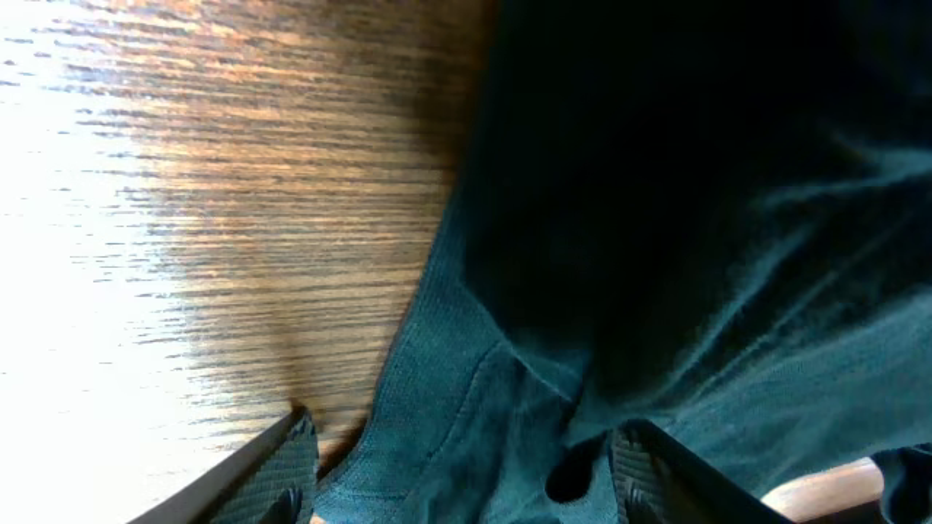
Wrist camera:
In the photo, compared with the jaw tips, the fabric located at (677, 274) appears higher.
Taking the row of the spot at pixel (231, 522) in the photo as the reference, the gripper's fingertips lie above it.
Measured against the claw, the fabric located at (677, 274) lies right.
